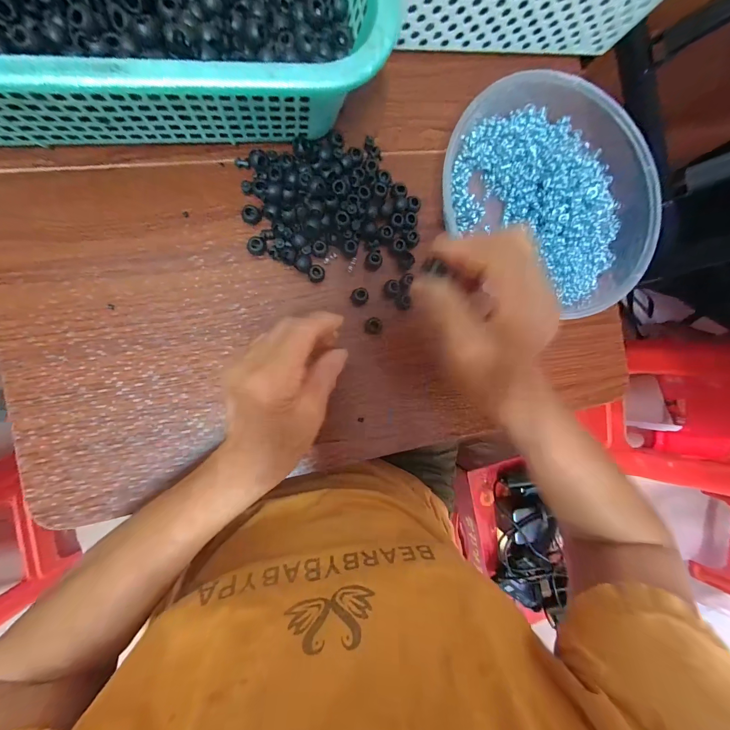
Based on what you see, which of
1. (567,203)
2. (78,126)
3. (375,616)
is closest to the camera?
(375,616)

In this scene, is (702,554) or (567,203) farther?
(702,554)

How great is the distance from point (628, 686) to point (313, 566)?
0.19m

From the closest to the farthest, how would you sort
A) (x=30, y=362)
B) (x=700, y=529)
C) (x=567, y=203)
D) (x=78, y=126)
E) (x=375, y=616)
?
(x=375, y=616) < (x=78, y=126) < (x=30, y=362) < (x=567, y=203) < (x=700, y=529)

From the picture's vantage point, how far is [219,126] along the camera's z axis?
242 mm

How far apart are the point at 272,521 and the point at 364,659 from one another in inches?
5.19

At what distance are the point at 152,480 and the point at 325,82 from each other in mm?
318

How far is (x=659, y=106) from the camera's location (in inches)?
15.30

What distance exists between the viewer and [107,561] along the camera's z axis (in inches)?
7.90

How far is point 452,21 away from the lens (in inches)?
11.02

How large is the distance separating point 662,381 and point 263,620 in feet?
4.43

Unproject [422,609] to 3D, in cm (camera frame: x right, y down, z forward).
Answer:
(3.7, 15.5, 19.8)

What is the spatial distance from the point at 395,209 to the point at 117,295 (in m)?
0.25

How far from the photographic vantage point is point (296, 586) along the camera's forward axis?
21.2 cm

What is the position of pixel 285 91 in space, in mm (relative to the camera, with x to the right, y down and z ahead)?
(-54, -187, 213)

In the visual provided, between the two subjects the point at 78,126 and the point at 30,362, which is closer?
the point at 78,126

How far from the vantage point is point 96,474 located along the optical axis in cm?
25.2

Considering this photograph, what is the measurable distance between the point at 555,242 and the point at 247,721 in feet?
1.32

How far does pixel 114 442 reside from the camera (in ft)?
0.84

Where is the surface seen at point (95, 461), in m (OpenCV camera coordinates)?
(-0.217, 0.078, 0.251)

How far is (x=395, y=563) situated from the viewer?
0.748 feet

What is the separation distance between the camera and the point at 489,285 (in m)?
0.17

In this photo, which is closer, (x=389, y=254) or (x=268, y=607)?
(x=268, y=607)
